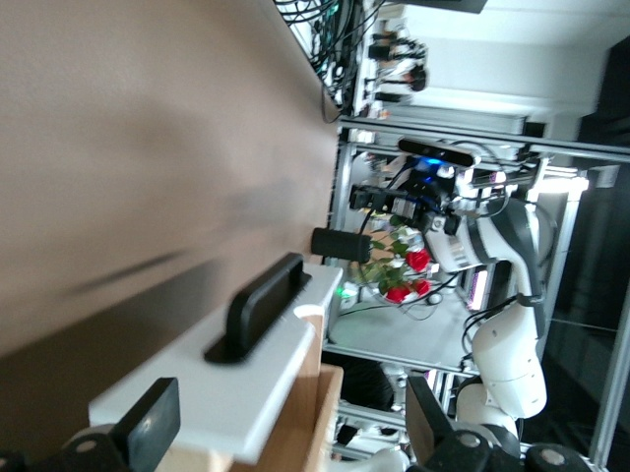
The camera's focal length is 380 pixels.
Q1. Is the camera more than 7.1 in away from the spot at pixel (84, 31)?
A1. yes

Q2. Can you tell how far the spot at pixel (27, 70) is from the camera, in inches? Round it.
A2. about 9 in

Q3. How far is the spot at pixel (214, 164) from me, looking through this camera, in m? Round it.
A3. about 0.50 m

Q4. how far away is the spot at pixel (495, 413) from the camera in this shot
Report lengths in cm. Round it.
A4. about 71 cm

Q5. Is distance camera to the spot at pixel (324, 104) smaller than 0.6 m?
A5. no

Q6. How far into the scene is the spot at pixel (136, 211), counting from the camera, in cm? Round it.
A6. about 36 cm

